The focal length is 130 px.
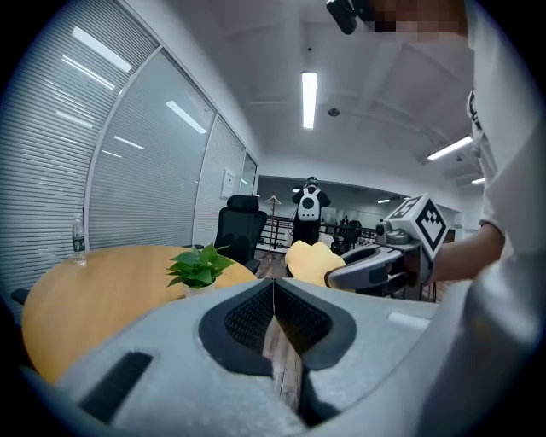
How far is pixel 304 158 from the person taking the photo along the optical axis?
3.332 m

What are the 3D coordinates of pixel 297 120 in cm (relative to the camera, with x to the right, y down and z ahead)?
(58.1, -238.4, 274.8)

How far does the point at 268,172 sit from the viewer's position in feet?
11.649

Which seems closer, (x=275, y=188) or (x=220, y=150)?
(x=220, y=150)

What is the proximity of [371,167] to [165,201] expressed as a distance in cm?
439.0

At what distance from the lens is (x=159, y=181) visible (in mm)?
903

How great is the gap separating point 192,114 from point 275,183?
3127mm

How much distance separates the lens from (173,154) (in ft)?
3.260

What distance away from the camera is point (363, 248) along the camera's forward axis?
0.626ft

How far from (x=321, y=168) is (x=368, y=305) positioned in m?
3.701

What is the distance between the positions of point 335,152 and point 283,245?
3.032 m

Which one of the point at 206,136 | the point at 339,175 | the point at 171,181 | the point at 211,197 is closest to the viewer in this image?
the point at 171,181

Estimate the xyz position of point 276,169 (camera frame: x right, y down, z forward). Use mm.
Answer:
(81, -1321, 3485)

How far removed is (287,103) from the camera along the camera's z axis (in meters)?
1.948

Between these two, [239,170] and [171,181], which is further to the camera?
[239,170]

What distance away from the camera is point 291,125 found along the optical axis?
2927 millimetres

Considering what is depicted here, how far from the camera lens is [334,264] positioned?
17.0 centimetres

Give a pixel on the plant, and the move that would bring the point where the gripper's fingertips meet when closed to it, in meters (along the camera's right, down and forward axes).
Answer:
(200, 266), offset (-0.230, 0.098, 0.233)
